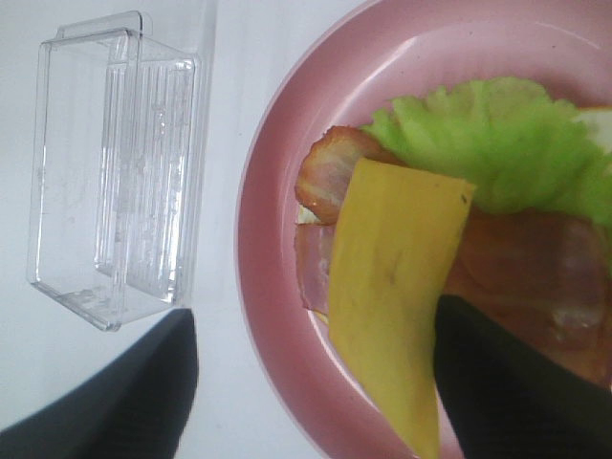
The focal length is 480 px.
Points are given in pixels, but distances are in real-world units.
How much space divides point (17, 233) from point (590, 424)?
572 mm

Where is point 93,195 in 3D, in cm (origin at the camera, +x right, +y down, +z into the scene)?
(-17.8, -1.4, 40.3)

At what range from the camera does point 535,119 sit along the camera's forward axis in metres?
0.16

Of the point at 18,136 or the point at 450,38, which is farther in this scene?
the point at 18,136

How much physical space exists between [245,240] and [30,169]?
36.2cm

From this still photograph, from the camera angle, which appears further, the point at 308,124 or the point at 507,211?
the point at 308,124

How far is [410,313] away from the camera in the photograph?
13.0cm

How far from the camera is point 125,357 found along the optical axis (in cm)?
9.3

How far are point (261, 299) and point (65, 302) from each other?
0.17 metres

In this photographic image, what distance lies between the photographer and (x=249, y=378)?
289mm

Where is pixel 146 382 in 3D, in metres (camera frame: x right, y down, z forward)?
(-0.029, 0.031, 0.089)

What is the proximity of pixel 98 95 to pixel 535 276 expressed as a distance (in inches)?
14.26

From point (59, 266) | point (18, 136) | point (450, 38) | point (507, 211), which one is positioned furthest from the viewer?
point (18, 136)

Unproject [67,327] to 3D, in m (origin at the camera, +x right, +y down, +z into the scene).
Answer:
(-0.219, 0.106, 0.443)

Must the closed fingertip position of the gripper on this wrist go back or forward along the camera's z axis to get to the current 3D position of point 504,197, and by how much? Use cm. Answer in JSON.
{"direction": "forward", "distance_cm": 4.4}

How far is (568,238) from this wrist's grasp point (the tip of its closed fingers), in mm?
91

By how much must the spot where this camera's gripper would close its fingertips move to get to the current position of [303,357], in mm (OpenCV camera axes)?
(-1, 40, 115)

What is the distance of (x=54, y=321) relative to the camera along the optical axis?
461 mm

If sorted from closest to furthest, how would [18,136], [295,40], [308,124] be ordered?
[308,124] < [295,40] < [18,136]

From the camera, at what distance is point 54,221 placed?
0.40 metres

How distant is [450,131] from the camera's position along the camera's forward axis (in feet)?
0.58

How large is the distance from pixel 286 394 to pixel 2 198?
18.60 inches

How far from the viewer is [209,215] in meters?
0.31

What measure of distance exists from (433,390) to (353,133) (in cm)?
10.9

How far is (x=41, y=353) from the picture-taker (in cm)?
48.1

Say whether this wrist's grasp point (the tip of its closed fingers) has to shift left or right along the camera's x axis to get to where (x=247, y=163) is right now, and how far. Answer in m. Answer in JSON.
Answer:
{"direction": "left", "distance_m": 0.030}

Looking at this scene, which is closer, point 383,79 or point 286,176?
point 383,79
